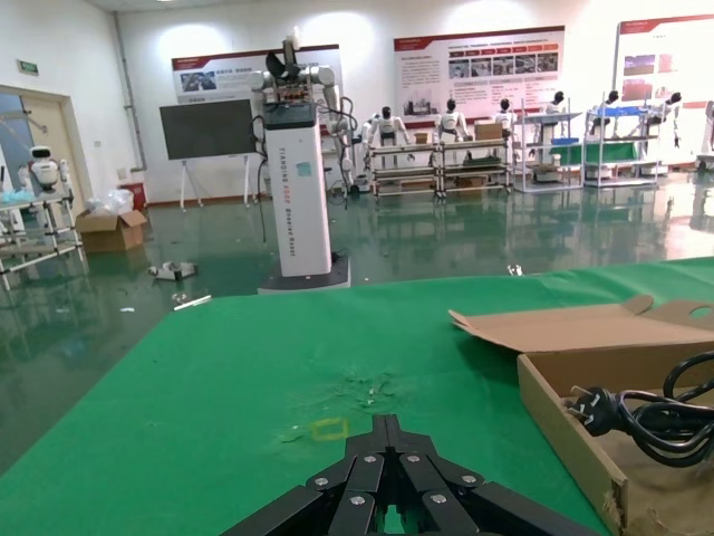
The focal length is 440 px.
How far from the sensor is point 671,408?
0.377m

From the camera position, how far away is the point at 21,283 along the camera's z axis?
12.767 feet

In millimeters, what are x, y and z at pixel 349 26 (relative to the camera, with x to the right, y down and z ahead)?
(-60, -3384, 6148)

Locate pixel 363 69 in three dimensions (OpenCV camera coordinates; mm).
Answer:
(132, -2830, 6302)

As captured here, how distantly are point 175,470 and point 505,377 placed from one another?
388 millimetres

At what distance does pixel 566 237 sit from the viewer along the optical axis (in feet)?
12.693

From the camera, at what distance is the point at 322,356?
2.068 feet

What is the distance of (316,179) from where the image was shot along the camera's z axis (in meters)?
2.598

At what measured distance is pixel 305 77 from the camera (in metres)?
2.548

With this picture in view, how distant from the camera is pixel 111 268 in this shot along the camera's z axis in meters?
4.122

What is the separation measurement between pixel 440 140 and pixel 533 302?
212.75 inches

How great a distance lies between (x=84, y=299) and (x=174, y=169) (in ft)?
12.669

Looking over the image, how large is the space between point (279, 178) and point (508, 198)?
3708mm

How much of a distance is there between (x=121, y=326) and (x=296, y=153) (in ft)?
5.475

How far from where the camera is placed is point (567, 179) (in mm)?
5817

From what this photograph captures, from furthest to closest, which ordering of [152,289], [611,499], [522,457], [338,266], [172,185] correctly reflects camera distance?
[172,185] → [152,289] → [338,266] → [522,457] → [611,499]

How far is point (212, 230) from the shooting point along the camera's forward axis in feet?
17.290

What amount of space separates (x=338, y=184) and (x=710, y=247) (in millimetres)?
4108

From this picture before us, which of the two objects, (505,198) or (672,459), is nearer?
(672,459)

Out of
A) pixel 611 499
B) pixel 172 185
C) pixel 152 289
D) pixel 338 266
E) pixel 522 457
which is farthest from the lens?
pixel 172 185

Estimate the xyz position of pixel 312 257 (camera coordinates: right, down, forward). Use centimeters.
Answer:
(-25.7, -5.3, 274.8)

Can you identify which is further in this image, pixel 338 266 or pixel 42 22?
pixel 42 22

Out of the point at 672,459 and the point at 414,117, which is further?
the point at 414,117
